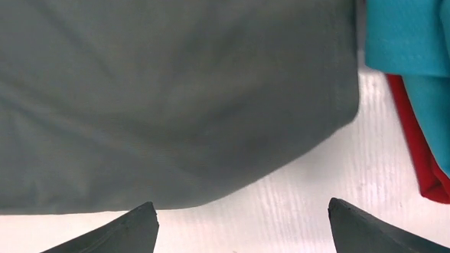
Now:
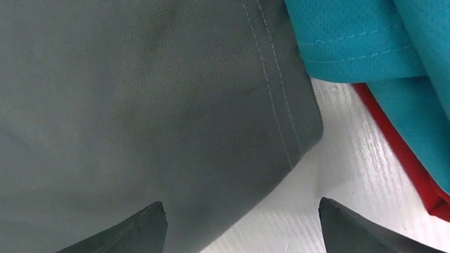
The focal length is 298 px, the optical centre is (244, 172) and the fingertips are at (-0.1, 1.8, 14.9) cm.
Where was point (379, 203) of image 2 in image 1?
[382, 184]
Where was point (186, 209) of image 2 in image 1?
[240, 150]
